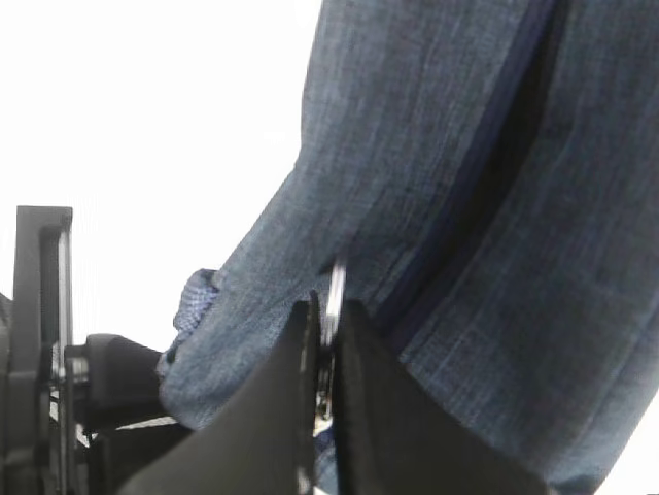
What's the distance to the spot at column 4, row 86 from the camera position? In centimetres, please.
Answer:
I'd say 44.5 centimetres.
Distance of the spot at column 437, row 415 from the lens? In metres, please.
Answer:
About 0.074 metres.
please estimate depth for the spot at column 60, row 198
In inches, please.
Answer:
17.3 inches, roughly.
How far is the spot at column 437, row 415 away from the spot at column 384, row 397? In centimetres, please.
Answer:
About 0.8 centimetres, straight-line.
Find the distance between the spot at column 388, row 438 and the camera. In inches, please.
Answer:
The spot at column 388, row 438 sits about 2.7 inches away.
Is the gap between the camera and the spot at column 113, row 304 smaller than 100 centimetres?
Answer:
Yes.
